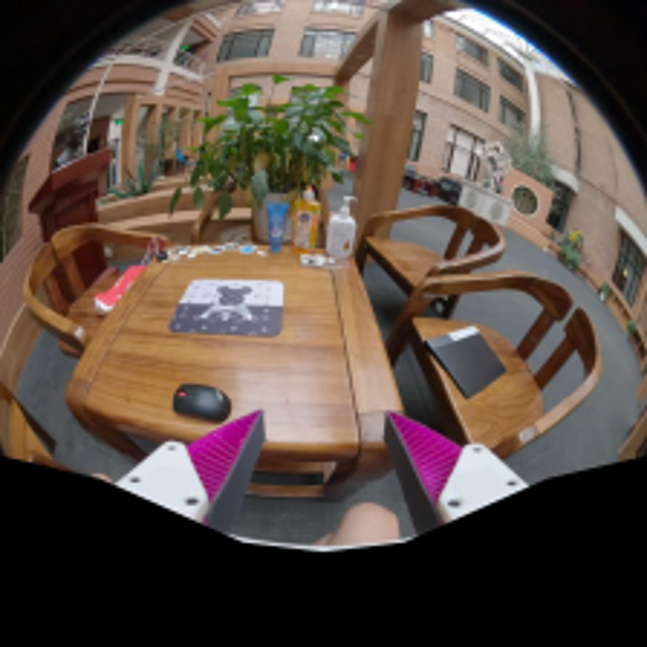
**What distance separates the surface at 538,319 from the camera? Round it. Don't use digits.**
Seventy-six centimetres.

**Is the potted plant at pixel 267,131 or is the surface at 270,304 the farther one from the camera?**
The potted plant at pixel 267,131.

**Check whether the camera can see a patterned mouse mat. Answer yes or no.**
Yes.

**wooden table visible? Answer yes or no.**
Yes.

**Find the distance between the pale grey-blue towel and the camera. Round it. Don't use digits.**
Can't see any pale grey-blue towel.

